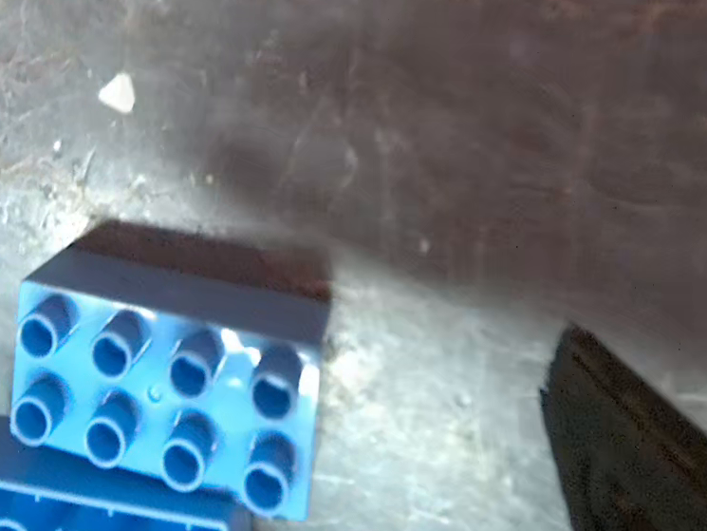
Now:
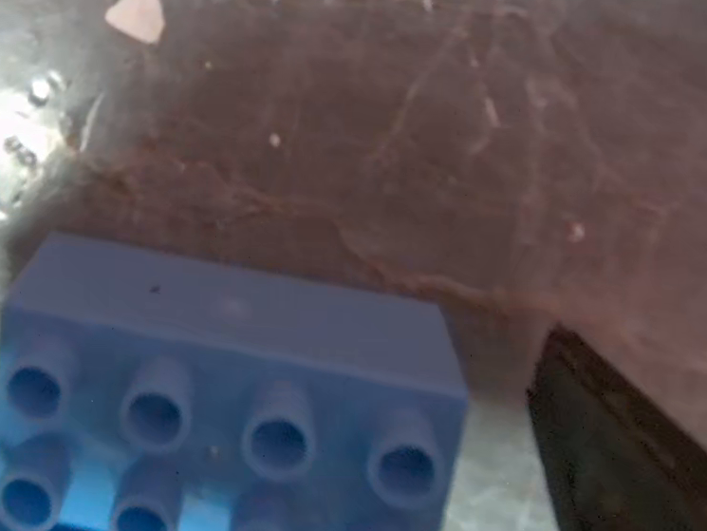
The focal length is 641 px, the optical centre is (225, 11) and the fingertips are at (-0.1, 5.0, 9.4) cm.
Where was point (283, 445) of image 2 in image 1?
[191, 380]
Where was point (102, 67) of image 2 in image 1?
[96, 130]
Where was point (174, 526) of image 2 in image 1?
[127, 444]
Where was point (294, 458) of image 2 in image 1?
[198, 390]
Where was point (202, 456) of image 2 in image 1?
[146, 394]
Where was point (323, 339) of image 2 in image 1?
[227, 312]
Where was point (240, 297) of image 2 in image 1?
[182, 288]
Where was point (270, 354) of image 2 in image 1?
[192, 320]
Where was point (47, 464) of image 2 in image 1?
[44, 392]
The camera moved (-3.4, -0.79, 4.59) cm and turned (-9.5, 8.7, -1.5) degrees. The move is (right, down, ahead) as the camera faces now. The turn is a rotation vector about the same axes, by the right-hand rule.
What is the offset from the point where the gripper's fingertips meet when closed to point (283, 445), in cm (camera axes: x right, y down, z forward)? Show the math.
Same point in image 1: (191, 380)
Lens distortion: small
Corrected for the turn = (191, 380) rotated by (9.5, -8.7, 1.5) degrees = (90, 253)
Disparity in x = 90 - 283 = -193 px
Pixels from centre = 90 - 225 = -135 px
Depth = (focal length * move right - pixels from centre * move ahead) / disparity = (641 * (-3.4) - (-135) * 4.59) / (-193) = (-2179.4 - (-619.65)) / (-193) = -1559.75 / (-193) = 8.1 cm
Right of the camera: about 0.7 cm
Down from the camera: about 5.1 cm
Offset = (right, down, depth) - fingertips = (0.7, 5.1, 8.1) - (-0.1, 5.0, 9.4) = (0.8, 0.1, -1.3) cm
Between the fingers? yes
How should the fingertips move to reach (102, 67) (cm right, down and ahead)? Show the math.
Same point in image 1: (96, 130)
Lens distortion: small
Corrected for the turn = (96, 130) rotated by (9.5, -8.7, 1.5) degrees = (-8, 20)
Disparity in x = -8 - 102 = -110 px
Pixels from centre = -8 - 225 = -233 px
Depth = (focal length * move right - pixels from centre * move ahead) / disparity = (641 * (-3.4) - (-233) * 4.59) / (-110) = (-2179.4 - (-1069.47)) / (-110) = -1109.93 / (-110) = 10.1 cm
Right of the camera = (x - centre x) * depth / focal length = (102 - 225) * 10.1 / 641 = -1.9 cm
Down from the camera = (y - centre y) * depth / focal length = (67 - 11) * 10.1 / 641 = 0.9 cm
Offset = (right, down, depth) - fingertips = (-1.9, 0.9, 10.1) - (-0.1, 5.0, 9.4) = (-1.8, -4.1, 0.7) cm
Between the fingers? no
